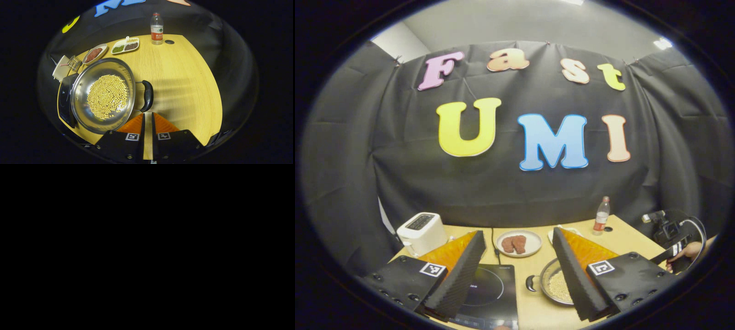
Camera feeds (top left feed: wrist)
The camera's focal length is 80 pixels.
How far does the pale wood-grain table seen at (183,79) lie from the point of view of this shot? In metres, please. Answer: Approximately 0.233 metres.
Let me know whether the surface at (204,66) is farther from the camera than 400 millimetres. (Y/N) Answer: N
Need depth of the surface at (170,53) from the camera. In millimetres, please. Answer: About 299 millimetres.
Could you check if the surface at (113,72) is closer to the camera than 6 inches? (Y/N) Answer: N
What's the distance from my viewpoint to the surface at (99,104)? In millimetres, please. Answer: 213 millimetres, roughly.
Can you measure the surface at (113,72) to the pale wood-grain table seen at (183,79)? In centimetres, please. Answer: Straight line: 25.1 centimetres.
